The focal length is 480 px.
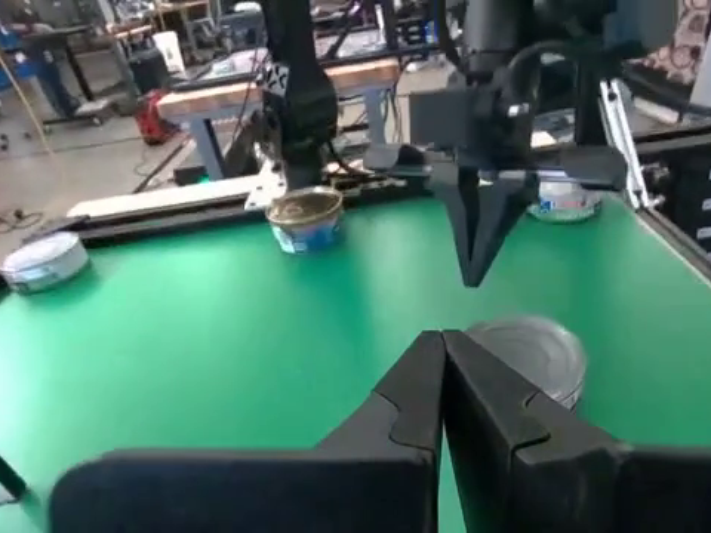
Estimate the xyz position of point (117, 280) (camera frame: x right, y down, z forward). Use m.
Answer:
(-0.264, 0.016, 0.563)

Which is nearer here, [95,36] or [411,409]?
[411,409]

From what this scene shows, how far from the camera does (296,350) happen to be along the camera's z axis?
40.2 cm

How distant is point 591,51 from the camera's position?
0.895 feet

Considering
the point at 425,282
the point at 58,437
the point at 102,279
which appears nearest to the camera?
the point at 58,437

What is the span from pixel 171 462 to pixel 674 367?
361 millimetres

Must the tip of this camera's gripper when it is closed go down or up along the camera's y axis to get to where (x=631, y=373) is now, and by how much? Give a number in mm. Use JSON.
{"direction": "down", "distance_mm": 54}

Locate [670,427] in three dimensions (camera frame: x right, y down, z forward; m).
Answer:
(0.191, 0.098, 0.271)

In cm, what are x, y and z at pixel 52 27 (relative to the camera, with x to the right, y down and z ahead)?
(-292.7, -232.6, 494.8)

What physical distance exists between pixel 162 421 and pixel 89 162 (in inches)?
181.26

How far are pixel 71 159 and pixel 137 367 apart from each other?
480.4 cm

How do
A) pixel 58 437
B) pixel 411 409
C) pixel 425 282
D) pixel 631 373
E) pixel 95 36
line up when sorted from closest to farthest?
pixel 411 409
pixel 631 373
pixel 58 437
pixel 425 282
pixel 95 36

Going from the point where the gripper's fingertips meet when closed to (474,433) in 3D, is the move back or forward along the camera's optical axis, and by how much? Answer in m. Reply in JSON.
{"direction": "back", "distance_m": 0.034}

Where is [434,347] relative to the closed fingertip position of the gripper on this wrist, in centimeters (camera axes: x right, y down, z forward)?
(-0.5, -0.4, -1.5)

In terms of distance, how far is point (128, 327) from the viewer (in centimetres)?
47.8

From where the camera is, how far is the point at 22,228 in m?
3.328

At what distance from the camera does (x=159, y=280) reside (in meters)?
0.548

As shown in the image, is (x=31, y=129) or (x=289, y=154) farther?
(x=31, y=129)

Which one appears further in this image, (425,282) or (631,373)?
(425,282)

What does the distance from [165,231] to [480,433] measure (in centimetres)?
63.7

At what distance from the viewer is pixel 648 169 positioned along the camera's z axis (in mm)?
594

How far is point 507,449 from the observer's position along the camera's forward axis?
5.9cm

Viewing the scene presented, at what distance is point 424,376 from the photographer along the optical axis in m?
0.079

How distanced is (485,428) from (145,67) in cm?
586.5

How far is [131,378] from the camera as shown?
1.351 feet

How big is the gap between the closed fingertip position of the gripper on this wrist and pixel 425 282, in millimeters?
346

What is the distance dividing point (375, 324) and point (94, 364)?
0.248 meters
